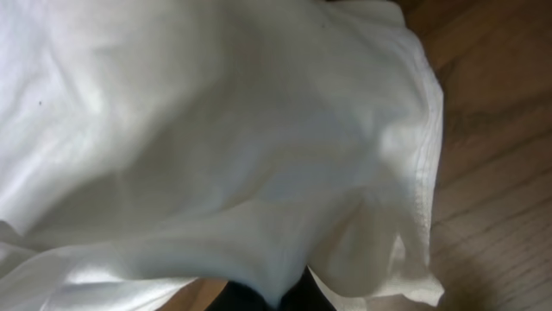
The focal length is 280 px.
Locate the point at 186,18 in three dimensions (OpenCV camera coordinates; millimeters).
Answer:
(-45, -71, 146)

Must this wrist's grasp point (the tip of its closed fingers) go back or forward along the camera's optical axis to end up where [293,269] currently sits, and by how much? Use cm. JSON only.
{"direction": "back", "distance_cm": 2.6}

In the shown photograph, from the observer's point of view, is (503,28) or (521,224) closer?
(503,28)

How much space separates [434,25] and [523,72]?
4.8 cm

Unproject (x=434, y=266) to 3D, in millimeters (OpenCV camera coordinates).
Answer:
(96, 67, 166)

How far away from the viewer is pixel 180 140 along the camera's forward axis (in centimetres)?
16.5

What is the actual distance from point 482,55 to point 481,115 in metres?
0.029

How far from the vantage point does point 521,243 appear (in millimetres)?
153

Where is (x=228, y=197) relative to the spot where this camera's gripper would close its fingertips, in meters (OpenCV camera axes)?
(-0.026, -0.010, 0.064)

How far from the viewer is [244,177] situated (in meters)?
0.158

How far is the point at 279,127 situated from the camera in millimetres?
156

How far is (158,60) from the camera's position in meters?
0.155

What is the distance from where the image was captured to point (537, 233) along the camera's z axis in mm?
150

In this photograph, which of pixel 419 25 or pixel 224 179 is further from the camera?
pixel 224 179

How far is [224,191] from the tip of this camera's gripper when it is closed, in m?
0.072

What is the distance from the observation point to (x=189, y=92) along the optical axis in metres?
0.157

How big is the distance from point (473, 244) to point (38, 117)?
26.9cm

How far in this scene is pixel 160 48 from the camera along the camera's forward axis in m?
0.153

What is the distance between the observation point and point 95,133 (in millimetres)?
169

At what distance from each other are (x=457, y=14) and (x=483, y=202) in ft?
0.322

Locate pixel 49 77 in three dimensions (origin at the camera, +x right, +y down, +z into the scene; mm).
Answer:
(-132, -45, 163)

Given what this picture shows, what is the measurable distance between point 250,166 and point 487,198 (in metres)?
0.130

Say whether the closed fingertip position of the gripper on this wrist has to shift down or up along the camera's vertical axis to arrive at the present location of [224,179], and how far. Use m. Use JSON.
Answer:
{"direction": "up", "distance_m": 0.021}

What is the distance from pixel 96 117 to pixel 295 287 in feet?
0.531
